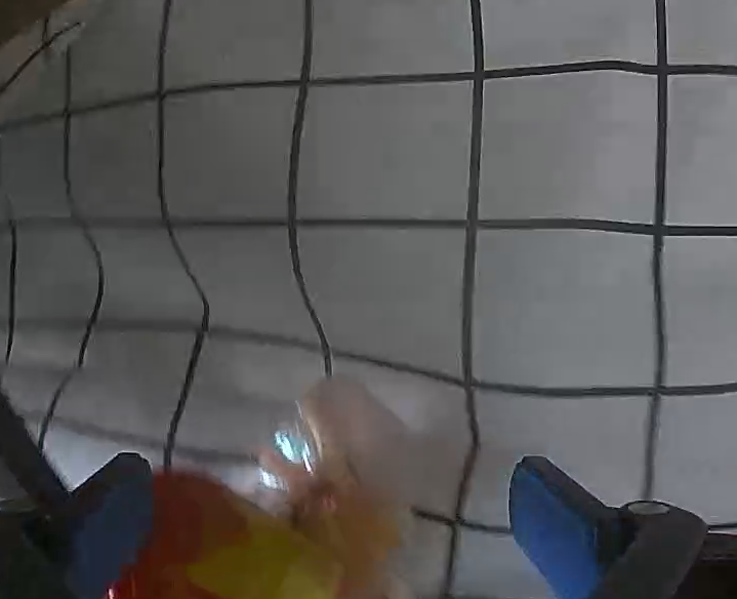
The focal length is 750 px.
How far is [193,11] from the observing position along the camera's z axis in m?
0.219

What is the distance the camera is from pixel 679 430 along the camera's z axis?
20.1 cm

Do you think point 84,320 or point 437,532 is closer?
point 437,532

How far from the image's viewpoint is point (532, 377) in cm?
20.2

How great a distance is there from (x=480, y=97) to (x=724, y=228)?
72mm

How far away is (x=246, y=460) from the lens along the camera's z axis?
8.78 inches

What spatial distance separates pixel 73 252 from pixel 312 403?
10.8 cm

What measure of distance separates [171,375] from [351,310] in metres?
0.068

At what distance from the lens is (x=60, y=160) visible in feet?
0.828

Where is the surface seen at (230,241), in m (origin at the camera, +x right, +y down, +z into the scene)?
(-0.040, -0.017, 0.225)

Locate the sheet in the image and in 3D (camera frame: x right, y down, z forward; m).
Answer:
(624,161), at (0.066, -0.035, 0.190)

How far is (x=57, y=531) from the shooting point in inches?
3.48

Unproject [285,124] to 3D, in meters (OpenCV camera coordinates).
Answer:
(-0.023, -0.049, 0.216)

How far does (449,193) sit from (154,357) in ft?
0.361

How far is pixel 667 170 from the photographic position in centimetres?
18.7

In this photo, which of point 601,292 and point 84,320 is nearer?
point 601,292

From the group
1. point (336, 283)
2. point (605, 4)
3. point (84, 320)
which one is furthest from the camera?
point (84, 320)

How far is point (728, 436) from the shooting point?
0.655 feet

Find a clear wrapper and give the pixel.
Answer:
(236,586)
